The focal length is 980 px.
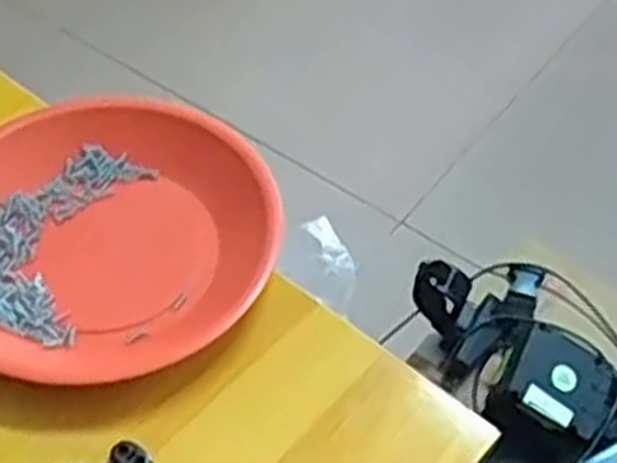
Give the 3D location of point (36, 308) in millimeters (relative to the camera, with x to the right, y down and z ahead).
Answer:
(-147, 41, 532)

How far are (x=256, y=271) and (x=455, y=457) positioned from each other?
0.478 feet

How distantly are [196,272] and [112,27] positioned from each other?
5.686 feet

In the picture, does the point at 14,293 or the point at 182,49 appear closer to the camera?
the point at 14,293

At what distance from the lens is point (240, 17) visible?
214.8 cm

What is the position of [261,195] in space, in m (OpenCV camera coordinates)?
(-0.027, -0.020, 0.565)

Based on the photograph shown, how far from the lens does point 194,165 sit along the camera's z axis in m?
0.592

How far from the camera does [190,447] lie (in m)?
0.487

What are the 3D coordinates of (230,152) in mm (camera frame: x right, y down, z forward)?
(-46, -47, 585)

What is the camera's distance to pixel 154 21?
85.22 inches

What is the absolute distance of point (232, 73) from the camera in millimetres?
2203

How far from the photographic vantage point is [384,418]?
497mm

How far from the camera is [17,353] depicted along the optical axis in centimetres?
50.6

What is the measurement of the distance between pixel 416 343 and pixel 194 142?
35.4 centimetres

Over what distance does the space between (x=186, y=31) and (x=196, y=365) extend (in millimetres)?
1745

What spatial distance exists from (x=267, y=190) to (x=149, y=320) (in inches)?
3.96

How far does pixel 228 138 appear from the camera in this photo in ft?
1.913

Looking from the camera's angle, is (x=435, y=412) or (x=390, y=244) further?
(x=390, y=244)

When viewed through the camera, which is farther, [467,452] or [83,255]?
[83,255]

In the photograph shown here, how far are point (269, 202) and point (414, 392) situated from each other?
138mm

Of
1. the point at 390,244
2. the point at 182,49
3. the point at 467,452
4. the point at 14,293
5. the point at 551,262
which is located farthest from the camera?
the point at 182,49

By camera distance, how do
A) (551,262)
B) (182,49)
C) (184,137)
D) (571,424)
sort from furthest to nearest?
(182,49) > (551,262) > (571,424) > (184,137)

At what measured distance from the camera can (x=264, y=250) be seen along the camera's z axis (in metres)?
0.544
